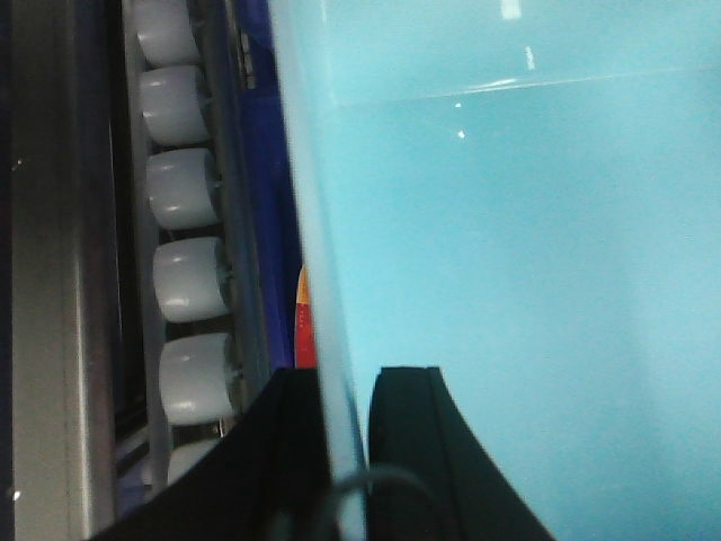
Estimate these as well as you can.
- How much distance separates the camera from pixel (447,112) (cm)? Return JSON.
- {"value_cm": 22.1}
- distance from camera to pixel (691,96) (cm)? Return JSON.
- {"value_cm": 22.3}
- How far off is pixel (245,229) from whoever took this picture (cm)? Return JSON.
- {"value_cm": 24.1}
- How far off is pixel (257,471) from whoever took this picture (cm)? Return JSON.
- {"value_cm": 7.7}
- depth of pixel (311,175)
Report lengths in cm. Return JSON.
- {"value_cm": 11.3}
